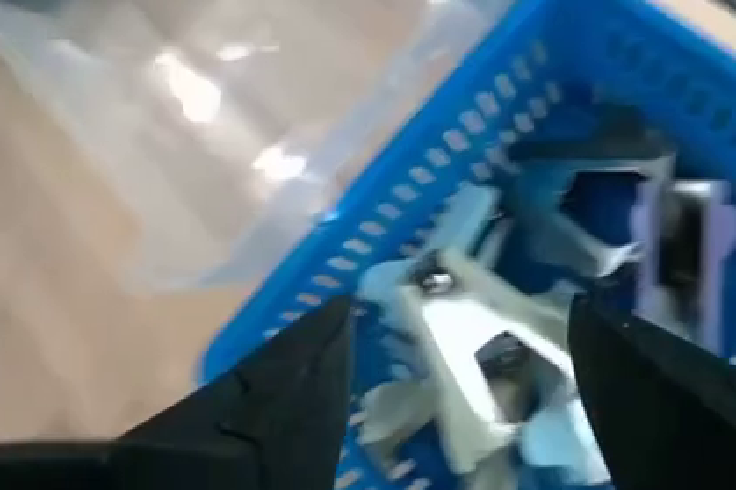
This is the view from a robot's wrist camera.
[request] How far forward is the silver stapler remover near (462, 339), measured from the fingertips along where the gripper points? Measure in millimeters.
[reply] The silver stapler remover near (462, 339): 31 mm.
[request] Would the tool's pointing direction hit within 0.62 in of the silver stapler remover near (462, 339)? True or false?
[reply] false
